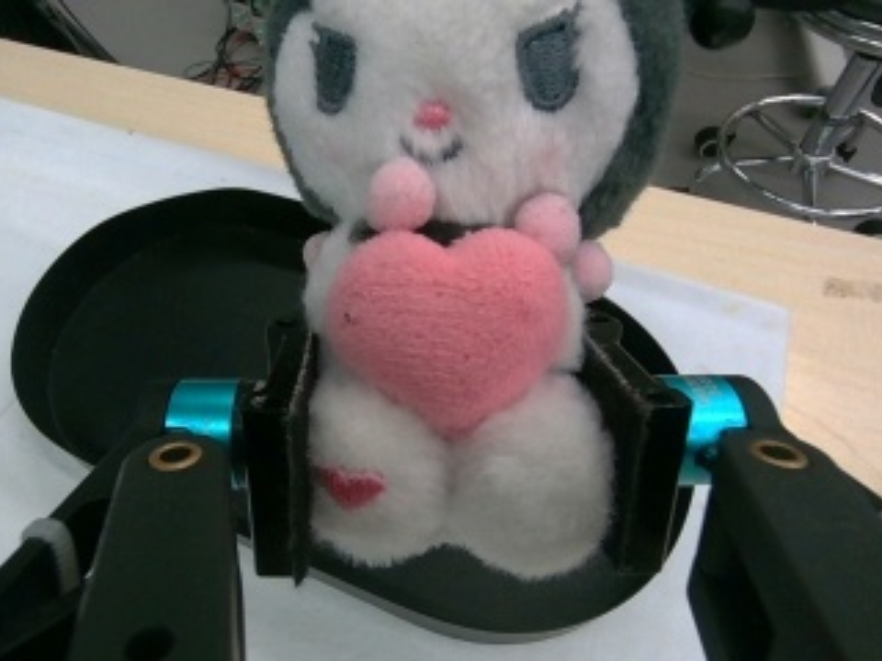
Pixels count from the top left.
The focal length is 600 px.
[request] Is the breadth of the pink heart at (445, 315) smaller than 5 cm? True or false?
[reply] True.
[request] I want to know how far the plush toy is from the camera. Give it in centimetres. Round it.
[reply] 8
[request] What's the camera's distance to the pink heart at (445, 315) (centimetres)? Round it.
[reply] 8
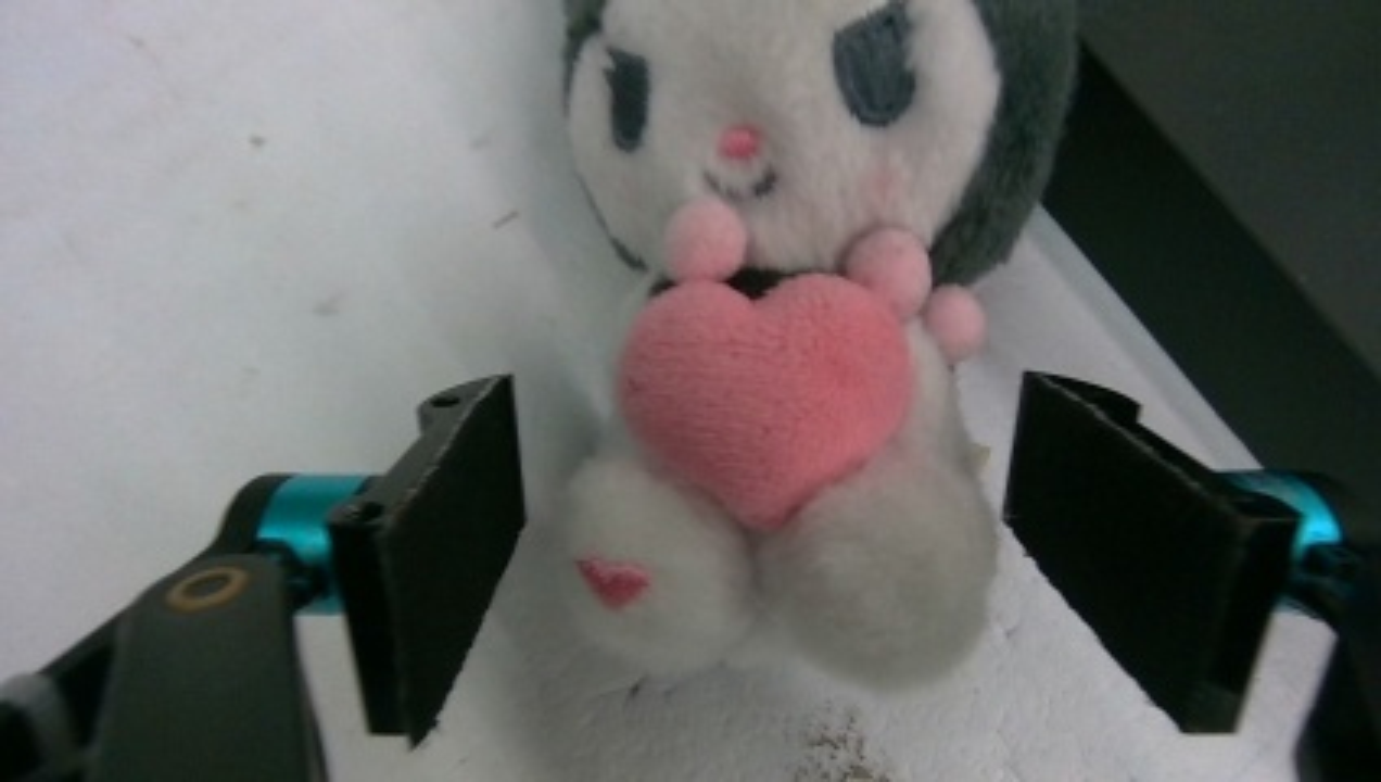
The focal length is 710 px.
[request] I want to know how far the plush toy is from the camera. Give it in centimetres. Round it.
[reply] 7
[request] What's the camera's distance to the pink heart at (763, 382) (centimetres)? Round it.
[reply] 7
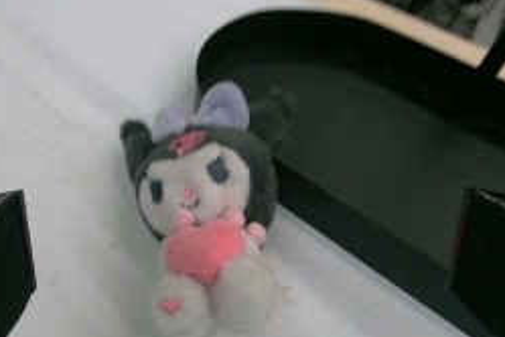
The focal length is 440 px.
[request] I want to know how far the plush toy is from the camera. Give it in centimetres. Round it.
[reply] 18
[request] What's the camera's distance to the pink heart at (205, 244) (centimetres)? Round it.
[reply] 16
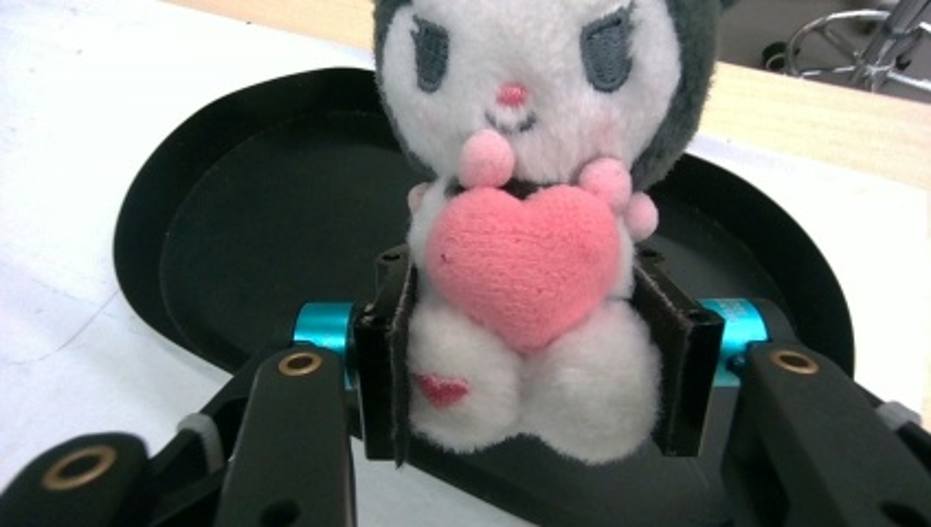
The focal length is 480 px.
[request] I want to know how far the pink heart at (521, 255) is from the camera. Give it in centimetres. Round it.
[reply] 8
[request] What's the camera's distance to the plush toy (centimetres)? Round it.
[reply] 8
